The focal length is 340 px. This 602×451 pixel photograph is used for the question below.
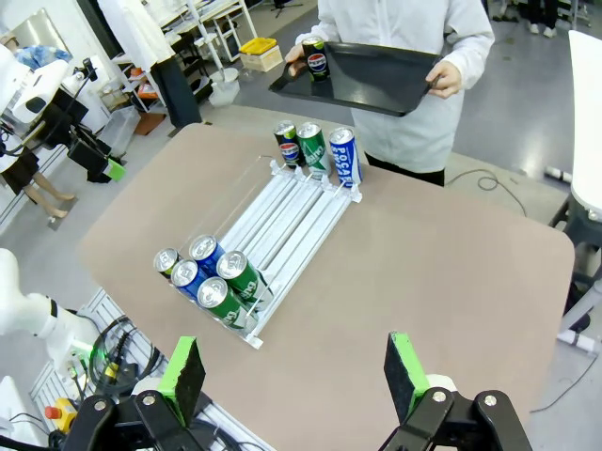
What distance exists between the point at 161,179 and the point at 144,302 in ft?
1.342

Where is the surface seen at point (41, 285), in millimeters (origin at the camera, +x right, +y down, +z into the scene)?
(-2165, 420, 2229)

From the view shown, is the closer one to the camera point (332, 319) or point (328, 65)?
point (332, 319)

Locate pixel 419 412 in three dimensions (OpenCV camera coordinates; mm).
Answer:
(33, 51, 84)

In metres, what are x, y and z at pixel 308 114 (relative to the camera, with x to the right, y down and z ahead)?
(0.053, -0.895, 2.423)

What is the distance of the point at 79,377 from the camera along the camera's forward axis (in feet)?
2.463

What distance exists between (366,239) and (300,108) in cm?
209.7

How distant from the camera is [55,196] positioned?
102.73 inches

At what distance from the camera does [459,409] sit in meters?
0.088

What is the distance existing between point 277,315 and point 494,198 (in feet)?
4.967

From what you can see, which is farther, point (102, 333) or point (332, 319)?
point (102, 333)

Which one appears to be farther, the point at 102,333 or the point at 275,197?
the point at 102,333

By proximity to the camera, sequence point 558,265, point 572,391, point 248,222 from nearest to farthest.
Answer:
point 558,265, point 248,222, point 572,391

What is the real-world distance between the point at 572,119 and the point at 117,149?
3772 millimetres

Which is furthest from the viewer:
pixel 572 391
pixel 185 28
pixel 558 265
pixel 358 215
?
pixel 185 28

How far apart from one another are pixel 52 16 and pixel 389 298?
14.538 feet

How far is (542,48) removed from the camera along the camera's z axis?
7.818 feet

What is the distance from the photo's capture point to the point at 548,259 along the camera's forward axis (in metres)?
0.518

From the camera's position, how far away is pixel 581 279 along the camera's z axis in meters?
1.132

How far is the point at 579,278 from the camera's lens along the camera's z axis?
1140 millimetres

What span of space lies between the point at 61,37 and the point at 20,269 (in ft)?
8.677

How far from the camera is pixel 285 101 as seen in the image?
2.610 meters

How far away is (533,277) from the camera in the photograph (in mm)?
512
